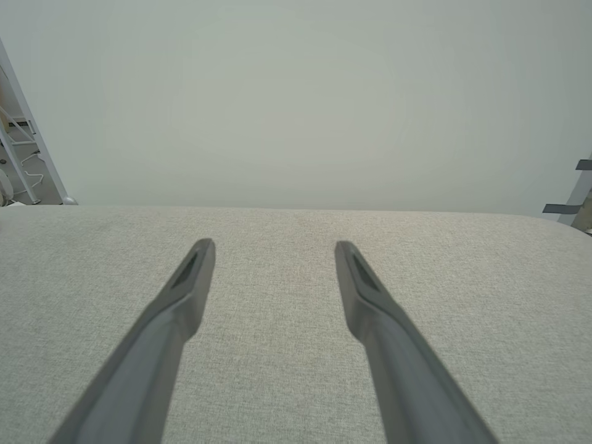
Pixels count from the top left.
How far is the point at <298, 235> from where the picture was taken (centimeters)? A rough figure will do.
It's 37 centimeters away.
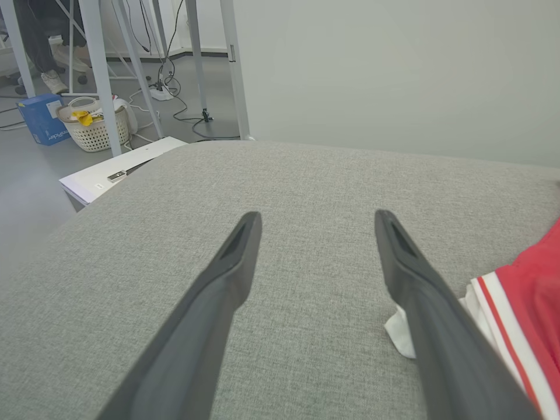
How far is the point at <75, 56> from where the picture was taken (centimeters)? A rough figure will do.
It's 179 centimeters away.
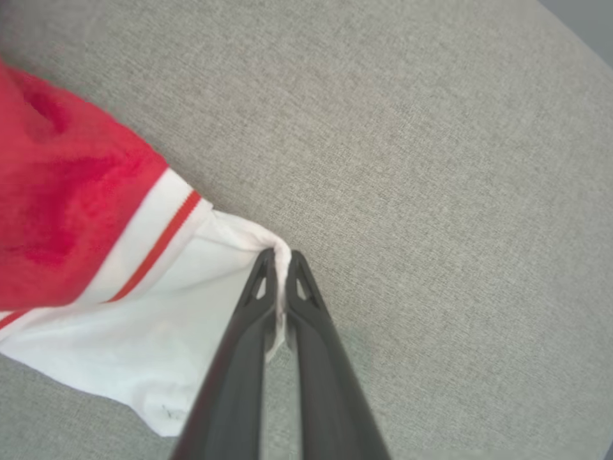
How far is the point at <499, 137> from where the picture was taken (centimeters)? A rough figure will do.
It's 19 centimeters away.
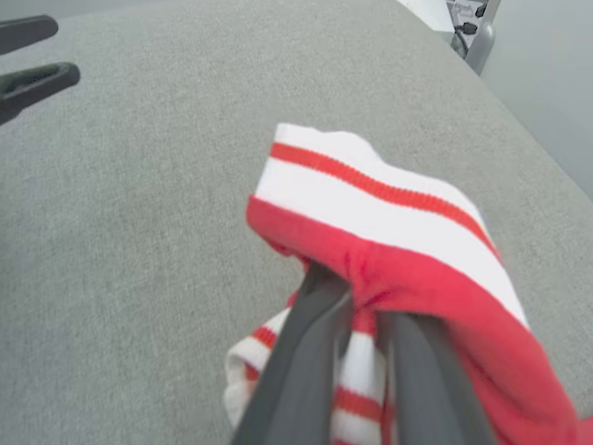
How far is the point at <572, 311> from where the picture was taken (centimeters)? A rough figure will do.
It's 25 centimeters away.
